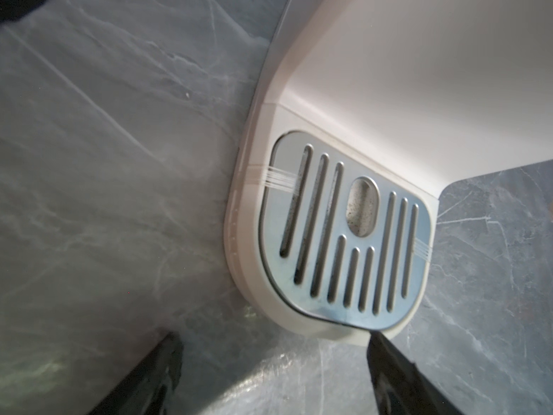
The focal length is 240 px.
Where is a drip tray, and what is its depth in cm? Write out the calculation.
Pixel: (346, 228)
Endpoints: (325, 320), (360, 164)
Apparent size = √((360 - 325)² + (320 - 164)²) = 160 px
Actual size ≈ 7.2 cm
Depth = focal length · actual size / apparent size = 240 · 7.2 / 160 = 10.8 cm
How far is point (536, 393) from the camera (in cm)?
22.2
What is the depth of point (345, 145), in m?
0.117
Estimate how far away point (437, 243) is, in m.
0.178
